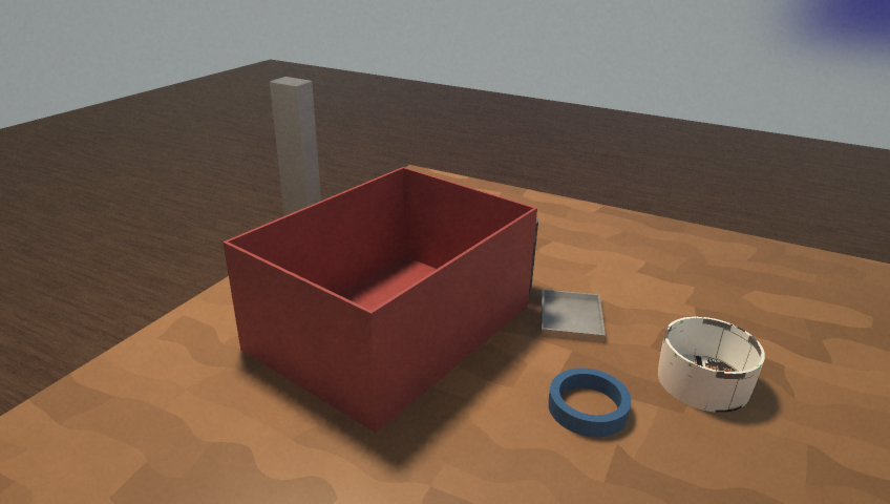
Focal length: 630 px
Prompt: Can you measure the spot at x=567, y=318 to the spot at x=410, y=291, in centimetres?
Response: 34.0

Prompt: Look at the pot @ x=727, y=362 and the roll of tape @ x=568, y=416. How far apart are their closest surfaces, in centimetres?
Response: 6.5

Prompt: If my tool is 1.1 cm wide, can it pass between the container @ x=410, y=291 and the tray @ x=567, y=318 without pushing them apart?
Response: Yes

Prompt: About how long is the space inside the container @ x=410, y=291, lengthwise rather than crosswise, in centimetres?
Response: 34.3

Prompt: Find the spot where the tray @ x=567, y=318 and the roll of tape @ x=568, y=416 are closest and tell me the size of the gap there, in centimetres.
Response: 9.4

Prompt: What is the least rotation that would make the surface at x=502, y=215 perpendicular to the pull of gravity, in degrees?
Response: 90

